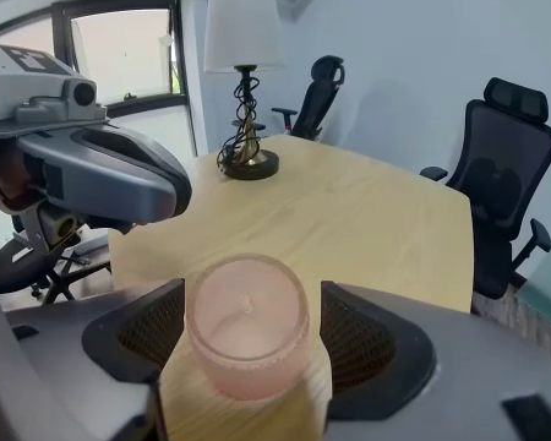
| which nearer the spot at pixel (x=292, y=102) or the spot at pixel (x=191, y=170) | spot at pixel (x=191, y=170) |
| straight-line distance the spot at pixel (x=99, y=199) to the spot at pixel (x=185, y=353) (mm) | 137 |
| distance from camera to the spot at pixel (x=326, y=232) (mm) | 256 |
| camera-to-spot at pixel (x=99, y=199) distance (mm) | 67 |
